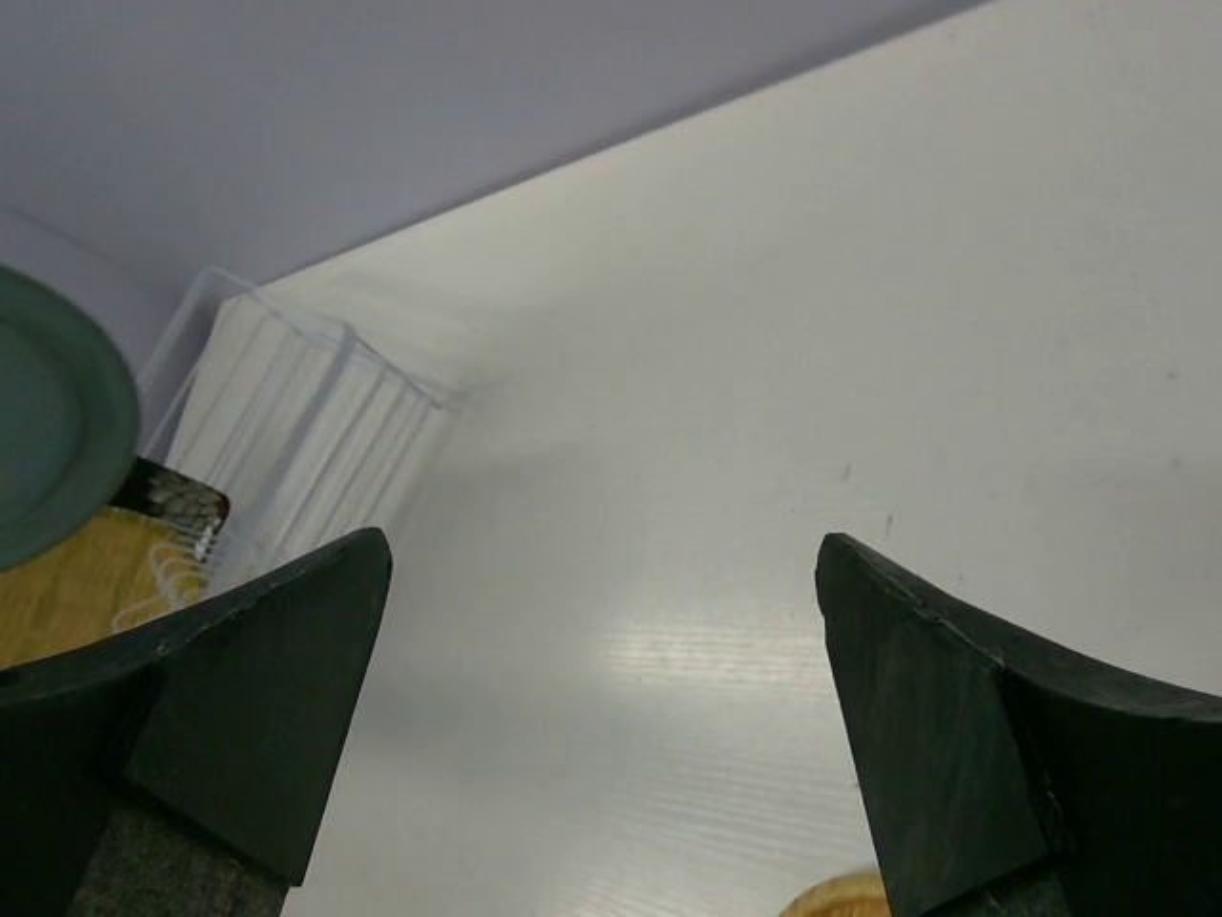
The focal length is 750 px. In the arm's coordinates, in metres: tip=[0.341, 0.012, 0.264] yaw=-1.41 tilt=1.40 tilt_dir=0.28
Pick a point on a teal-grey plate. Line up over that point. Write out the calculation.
Teal-grey plate: at (69, 405)
Where the gripper would land: (926, 714)
Gap right in the picture ≈ -0.409 m
Gap up in the picture ≈ 0.178 m
Picture right, in the arm's axes = (cos(yaw), sin(yaw)) = (cos(-1.41), sin(-1.41)) = (0.160, -0.987)
Picture up, in the arm's axes = (-sin(yaw), cos(yaw)) = (0.987, 0.160)
Move = gap right × picture right + gap up × picture up = -0.409 × (0.160, -0.987) + 0.178 × (0.987, 0.160) = (0.110, 0.432) m
New position = tip + move = (0.341, 0.012) + (0.110, 0.432) = (0.451, 0.444) m
Length of the move = √(0.110² + 0.432²) = 0.446 m
Lined up already (within 0.02 m)? 0.446 ≥ 0.02, so no
